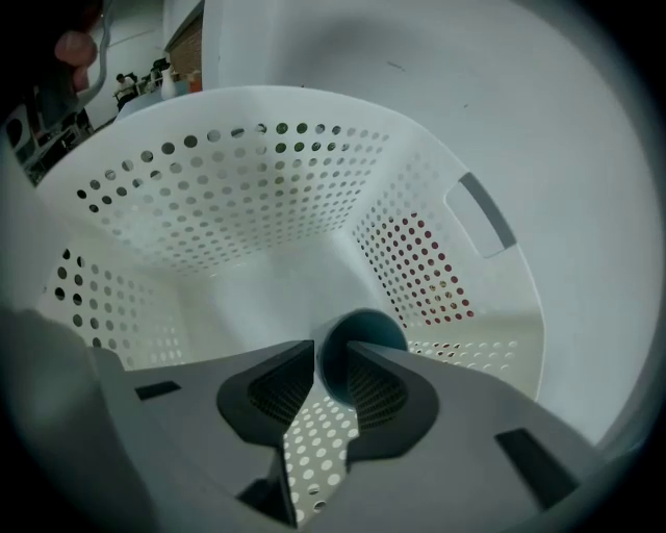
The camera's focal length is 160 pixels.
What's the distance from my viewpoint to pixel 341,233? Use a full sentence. The depth of pixel 341,233 is 0.279 m.
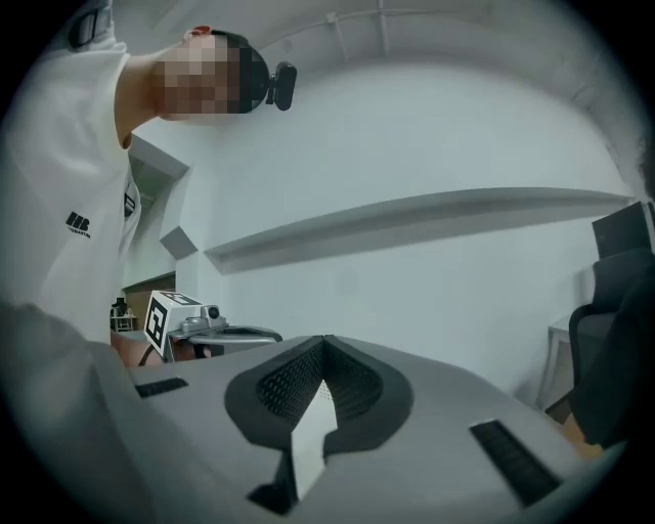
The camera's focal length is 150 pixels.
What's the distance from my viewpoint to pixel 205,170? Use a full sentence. The depth of pixel 205,170 is 1.029 m.
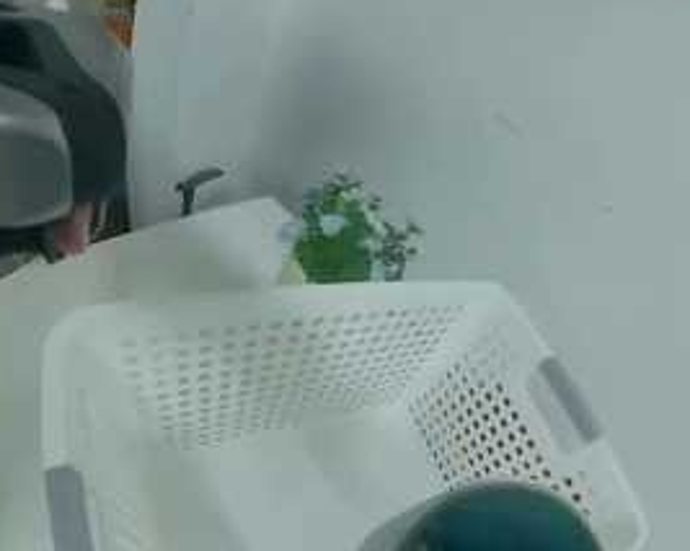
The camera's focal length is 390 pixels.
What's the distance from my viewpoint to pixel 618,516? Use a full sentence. The depth of pixel 618,516 is 0.219 m.
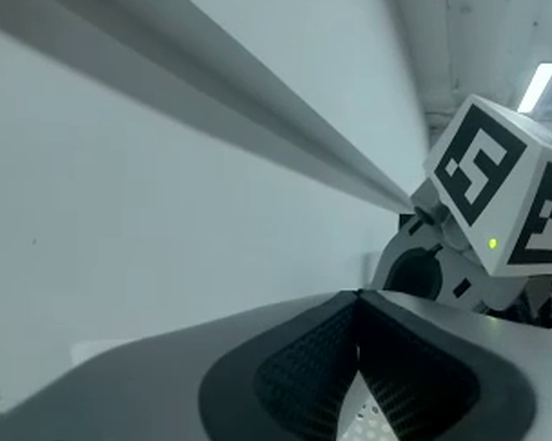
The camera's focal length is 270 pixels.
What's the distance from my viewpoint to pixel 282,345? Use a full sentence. The depth of pixel 282,345 is 0.078 m.
